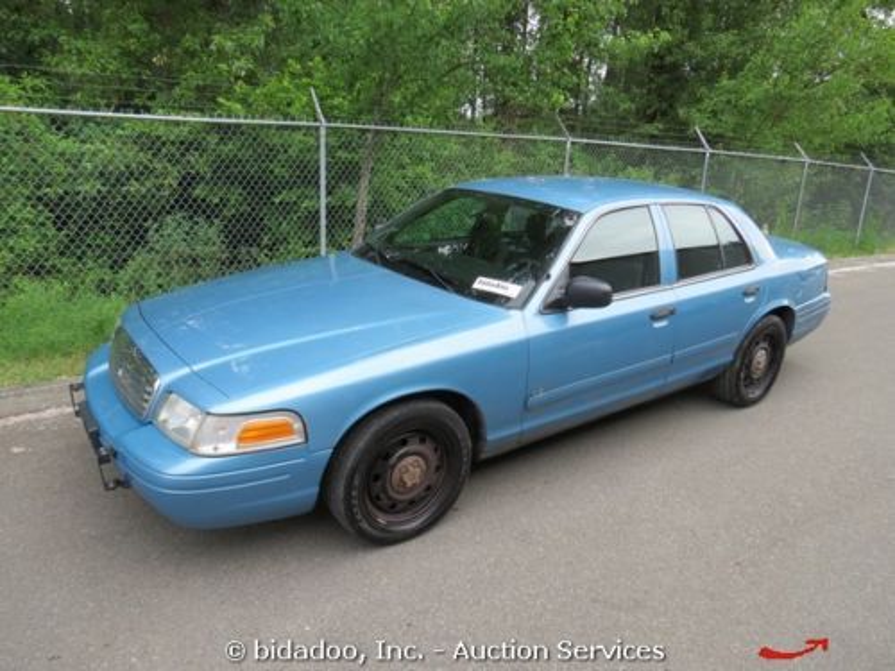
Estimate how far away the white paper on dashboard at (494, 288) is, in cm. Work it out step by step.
Endpoints: (473, 281), (520, 292)
True size ~ 24.0 cm
Size in the image = sqrt((520 - 473)**2 + (292 - 281)**2) = 48 px
Focal length ~ 690 px
Depth = focal length * true size / size in the image = 690 * 24.0 / 48 = 345.0 cm
